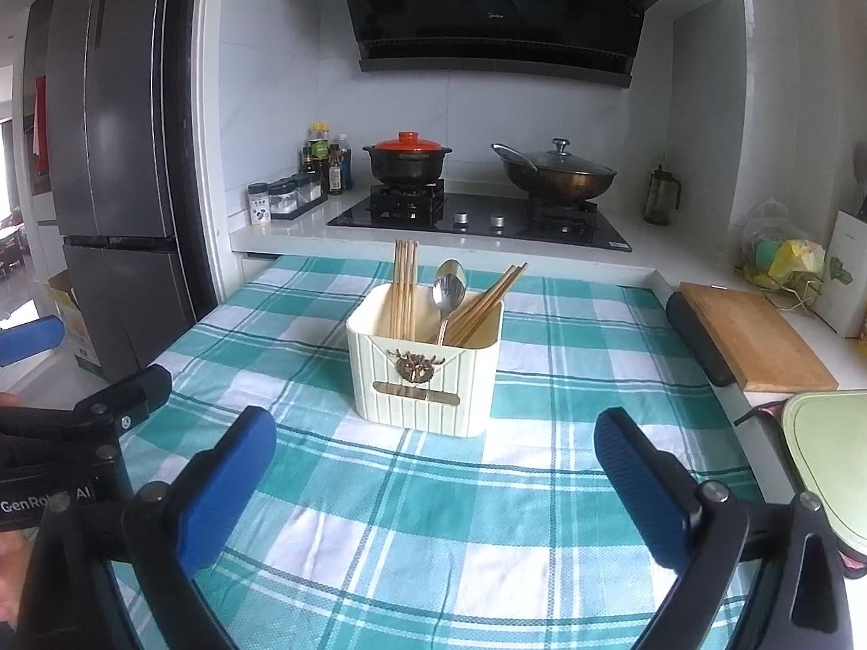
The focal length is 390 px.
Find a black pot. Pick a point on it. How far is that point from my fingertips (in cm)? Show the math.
Where the fingertips would meet: pixel (436, 400), depth ≈ 12.9 cm
Black pot: pixel (395, 162), depth ≈ 101.2 cm
Forward = object depth − fingertip depth = 101.2 − 12.9 = 88.3 cm
Right of the fingertips ≈ -10.3 cm
Down from the fingertips ≈ -39.1 cm
Straight-line distance = √(forward² + right² + down²) = √(88.3² + (-10.3)² + (-39.1)²) = 97.1 cm
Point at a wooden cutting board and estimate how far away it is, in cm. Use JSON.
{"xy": [733, 319], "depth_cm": 51.2}
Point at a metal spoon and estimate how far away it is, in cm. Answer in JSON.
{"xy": [448, 285], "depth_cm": 47.5}
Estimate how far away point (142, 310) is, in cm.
104.2
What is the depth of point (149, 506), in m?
0.06
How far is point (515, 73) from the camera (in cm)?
114.4
